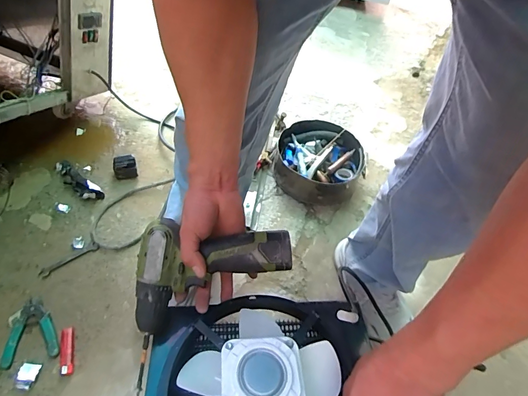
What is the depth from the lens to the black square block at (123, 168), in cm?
96.1
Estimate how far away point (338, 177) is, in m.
0.915
